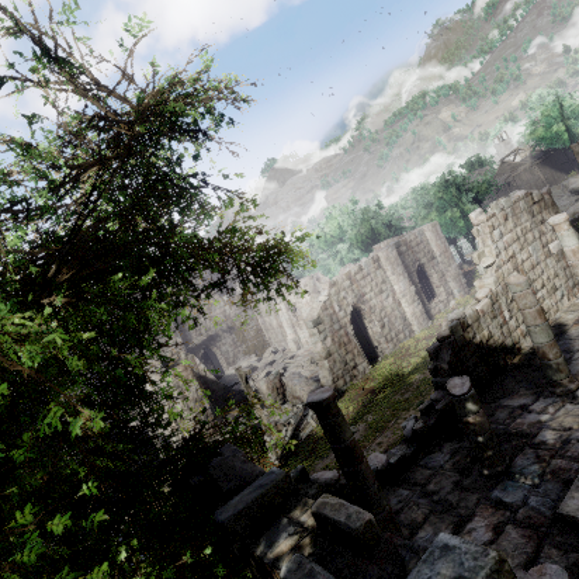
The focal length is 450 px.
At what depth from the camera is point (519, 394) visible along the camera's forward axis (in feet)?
44.2

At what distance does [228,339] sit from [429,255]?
21.7 metres

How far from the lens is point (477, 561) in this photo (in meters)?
2.55

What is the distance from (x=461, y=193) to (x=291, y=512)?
3530 cm

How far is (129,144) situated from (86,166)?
384 millimetres

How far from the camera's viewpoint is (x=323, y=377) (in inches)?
1033

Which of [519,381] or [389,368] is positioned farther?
[389,368]

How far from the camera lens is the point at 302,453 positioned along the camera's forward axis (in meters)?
21.1

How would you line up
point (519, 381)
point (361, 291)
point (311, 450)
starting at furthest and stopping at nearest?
1. point (361, 291)
2. point (311, 450)
3. point (519, 381)

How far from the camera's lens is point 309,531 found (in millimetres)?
4005

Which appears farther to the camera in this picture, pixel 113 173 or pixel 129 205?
pixel 129 205

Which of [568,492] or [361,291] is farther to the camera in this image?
[361,291]

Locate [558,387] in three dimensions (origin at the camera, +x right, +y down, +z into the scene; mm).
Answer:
(7287, 2611, 12397)

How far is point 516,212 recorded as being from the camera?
17.2 metres

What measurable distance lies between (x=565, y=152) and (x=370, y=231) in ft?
167

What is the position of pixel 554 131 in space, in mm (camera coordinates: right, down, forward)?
(40963, -24530, 68113)

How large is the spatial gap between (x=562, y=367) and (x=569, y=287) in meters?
7.29

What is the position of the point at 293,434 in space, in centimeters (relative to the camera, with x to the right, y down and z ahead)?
(18, 727, 2323)

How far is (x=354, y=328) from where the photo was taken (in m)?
29.3

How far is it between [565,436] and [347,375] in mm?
16054

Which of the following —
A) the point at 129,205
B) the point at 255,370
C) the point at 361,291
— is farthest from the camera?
the point at 255,370

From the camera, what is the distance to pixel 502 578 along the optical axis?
8.07 feet

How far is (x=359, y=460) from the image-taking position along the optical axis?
882 cm
